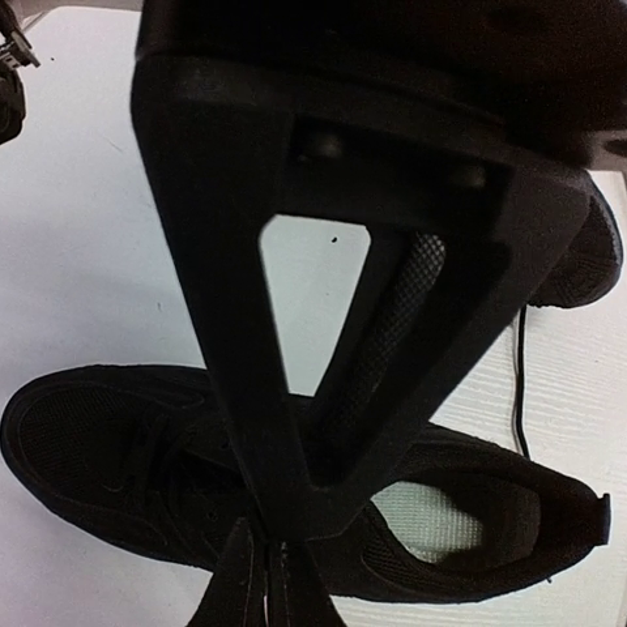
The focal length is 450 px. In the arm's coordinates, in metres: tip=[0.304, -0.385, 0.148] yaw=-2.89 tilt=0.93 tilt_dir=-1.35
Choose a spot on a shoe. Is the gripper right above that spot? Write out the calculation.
Shoe: at (120, 447)
Going straight down, the gripper lands at: (261, 524)
Gap right in the picture ~ -0.058 m
Gap up in the picture ~ 0.029 m
Picture right, in the arm's axes = (cos(yaw), sin(yaw)) = (cos(-2.89), sin(-2.89)) = (-0.969, -0.249)
Picture up, in the arm's axes = (-sin(yaw), cos(yaw)) = (0.249, -0.969)
Move = gap right * picture right + gap up * picture up = -0.058 * (-0.969, -0.249) + 0.029 * (0.249, -0.969) = (0.063, -0.014) m
Target = tip + move = (0.304, -0.385) + (0.063, -0.014) = (0.367, -0.399) m
Distance to move = sqrt(0.063**2 + (-0.014)**2) = 0.065 m
Lined up (within 0.02 m)? 0.065 >= 0.02, so no
